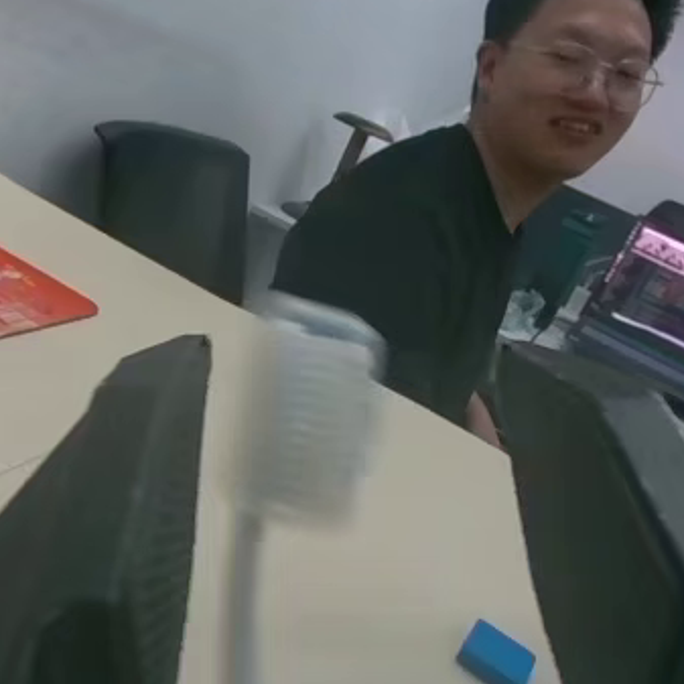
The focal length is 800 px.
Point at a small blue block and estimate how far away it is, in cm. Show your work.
Position in the image: (492, 654)
Edges: (467, 640), (529, 681)
Size in pixels = √((529 - 467)² + (681 - 640)²) = 74 px
Actual size ≈ 3.4 cm
Depth = focal length · actual size / size in pixels = 800 · 3.4 / 74 = 36.8 cm
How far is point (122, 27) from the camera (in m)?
1.034
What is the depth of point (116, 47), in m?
1.038
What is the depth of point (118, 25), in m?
1.025
